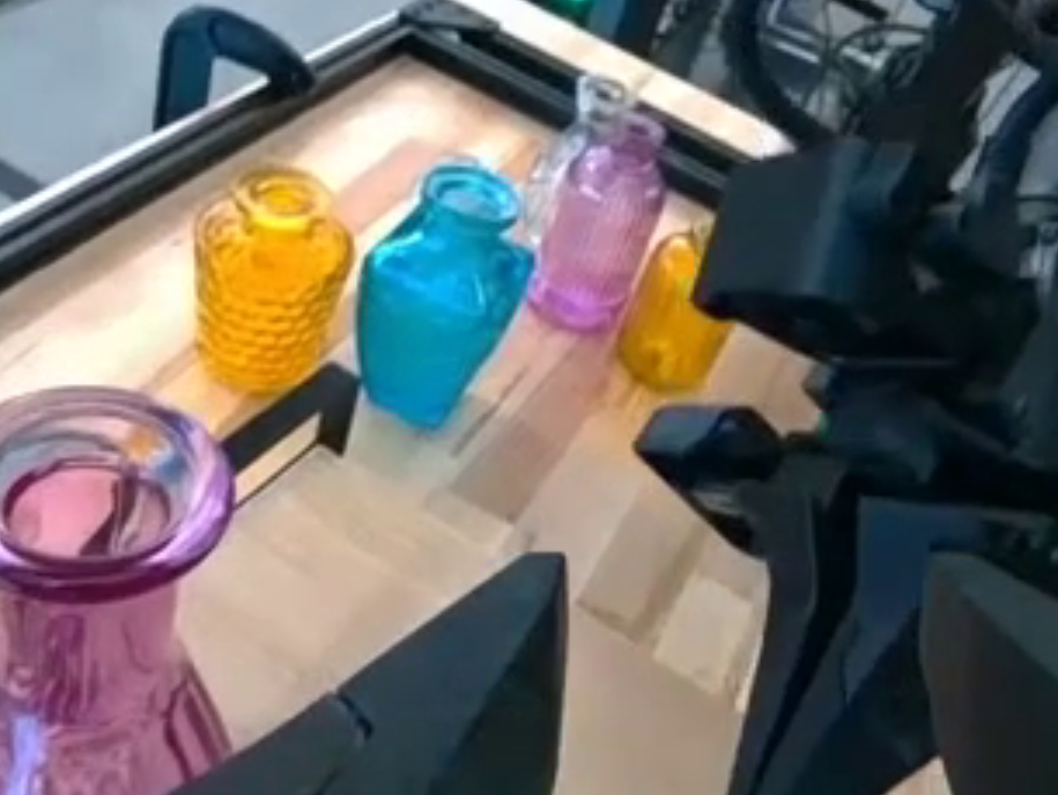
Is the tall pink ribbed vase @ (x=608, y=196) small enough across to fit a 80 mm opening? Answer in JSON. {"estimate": true}
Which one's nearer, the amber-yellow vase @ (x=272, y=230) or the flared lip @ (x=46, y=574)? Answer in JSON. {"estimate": "flared lip"}
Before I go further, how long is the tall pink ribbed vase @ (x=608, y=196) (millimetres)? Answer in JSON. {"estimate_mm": 134}
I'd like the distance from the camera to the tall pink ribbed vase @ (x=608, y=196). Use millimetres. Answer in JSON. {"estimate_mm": 644}
